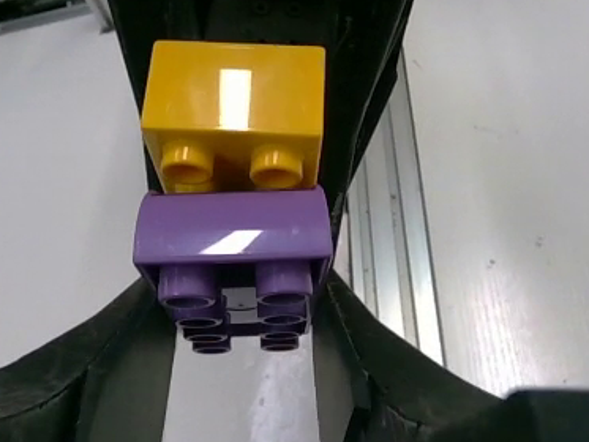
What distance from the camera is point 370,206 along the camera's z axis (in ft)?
1.857

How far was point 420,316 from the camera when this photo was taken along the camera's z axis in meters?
0.487

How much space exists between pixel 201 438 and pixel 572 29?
20.47 inches

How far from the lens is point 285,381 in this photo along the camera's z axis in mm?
476

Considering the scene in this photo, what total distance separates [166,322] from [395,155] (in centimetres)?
48.7

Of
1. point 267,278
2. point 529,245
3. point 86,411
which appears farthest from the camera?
point 529,245

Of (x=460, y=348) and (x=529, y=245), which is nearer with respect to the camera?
(x=460, y=348)

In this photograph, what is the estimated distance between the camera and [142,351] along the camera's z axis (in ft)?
0.347

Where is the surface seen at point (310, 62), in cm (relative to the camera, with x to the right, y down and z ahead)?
(0.3, -2.9, 11.3)

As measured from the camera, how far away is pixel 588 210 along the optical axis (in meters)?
0.501

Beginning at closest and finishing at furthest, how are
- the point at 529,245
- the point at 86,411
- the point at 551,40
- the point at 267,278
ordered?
the point at 86,411 → the point at 267,278 → the point at 529,245 → the point at 551,40

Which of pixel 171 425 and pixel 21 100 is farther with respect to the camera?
pixel 21 100

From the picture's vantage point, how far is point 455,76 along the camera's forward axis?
2.044 ft

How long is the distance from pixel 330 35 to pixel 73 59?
75.4cm

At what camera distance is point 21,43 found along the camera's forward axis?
2.834ft

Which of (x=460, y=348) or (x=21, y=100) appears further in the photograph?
(x=21, y=100)

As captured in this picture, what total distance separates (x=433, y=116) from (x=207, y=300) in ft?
1.722

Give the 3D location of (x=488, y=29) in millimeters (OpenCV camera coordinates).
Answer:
(204, -202, 652)

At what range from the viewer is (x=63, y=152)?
702mm

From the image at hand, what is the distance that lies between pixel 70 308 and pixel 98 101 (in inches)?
11.18

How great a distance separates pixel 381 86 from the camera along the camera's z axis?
7.21 inches

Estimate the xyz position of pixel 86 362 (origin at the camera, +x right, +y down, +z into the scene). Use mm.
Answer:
(-29, 20, 86)

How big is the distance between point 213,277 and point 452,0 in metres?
0.666
